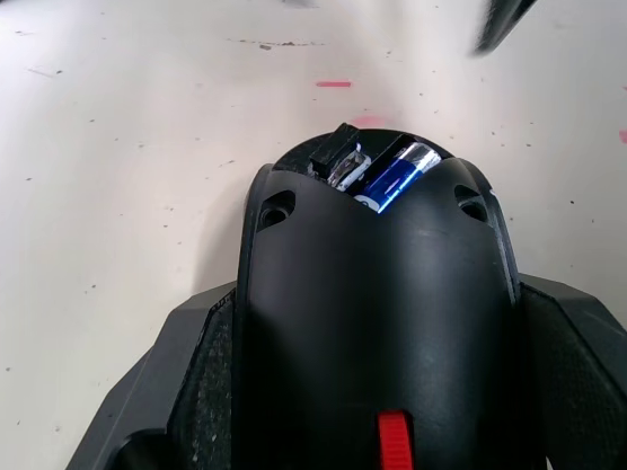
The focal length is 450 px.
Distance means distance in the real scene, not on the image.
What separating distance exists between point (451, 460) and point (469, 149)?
9.2 centimetres

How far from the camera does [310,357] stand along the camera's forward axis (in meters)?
0.077

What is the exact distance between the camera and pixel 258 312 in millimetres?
83

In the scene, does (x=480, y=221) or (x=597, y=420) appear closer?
(x=597, y=420)

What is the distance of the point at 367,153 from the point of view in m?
0.104

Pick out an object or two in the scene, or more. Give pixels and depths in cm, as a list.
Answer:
- receiver [344, 162]: 10.3 cm
- blue battery [398, 177]: 9.8 cm

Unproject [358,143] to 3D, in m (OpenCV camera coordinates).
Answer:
(0.011, -0.021, 0.106)

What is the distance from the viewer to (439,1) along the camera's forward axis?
17.0 cm

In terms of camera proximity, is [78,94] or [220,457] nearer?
[220,457]

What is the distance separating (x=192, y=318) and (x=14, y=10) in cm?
18.1

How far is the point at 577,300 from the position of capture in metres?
0.073

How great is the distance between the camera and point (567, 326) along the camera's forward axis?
0.223ft

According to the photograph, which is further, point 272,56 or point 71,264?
point 272,56

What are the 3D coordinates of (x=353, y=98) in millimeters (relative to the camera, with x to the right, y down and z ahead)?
(13, -45, 147)

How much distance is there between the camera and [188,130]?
0.143 meters

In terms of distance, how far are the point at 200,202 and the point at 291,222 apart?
4.6cm

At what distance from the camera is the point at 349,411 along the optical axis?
0.073 m

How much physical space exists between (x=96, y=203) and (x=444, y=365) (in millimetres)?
107
